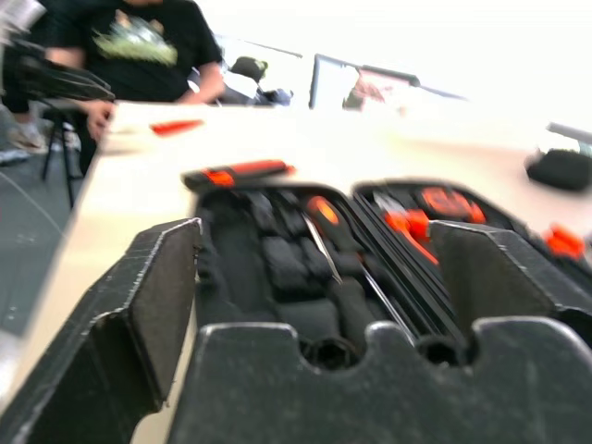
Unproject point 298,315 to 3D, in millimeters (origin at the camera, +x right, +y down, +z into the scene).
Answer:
(3, 57, 214)

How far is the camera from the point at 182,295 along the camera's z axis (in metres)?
0.084

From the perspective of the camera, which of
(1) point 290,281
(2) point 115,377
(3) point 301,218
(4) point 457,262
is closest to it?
(2) point 115,377

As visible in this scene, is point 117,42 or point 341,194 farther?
point 117,42

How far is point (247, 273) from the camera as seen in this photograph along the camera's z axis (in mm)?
261

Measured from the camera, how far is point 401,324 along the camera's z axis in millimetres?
219

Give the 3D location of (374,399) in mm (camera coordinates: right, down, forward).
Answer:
(9, 21, 42)

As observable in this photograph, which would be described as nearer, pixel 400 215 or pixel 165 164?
pixel 400 215

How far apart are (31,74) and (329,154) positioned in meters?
0.396

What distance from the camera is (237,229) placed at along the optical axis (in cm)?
31.1

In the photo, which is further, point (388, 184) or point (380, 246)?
point (388, 184)

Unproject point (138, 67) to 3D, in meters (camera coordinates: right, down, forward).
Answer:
(-0.438, -0.429, 1.027)

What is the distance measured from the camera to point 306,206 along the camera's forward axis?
342 mm

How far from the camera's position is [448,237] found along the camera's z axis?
9.2cm

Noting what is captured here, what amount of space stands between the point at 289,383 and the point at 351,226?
27.1cm

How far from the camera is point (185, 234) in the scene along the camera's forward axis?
0.297 ft

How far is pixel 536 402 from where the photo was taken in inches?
1.63

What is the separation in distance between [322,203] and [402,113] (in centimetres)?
38.8

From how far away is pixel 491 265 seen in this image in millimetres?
72

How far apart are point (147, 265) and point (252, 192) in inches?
10.95

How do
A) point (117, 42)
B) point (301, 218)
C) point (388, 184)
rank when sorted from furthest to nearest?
point (117, 42)
point (388, 184)
point (301, 218)

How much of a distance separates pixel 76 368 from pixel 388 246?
24.8cm
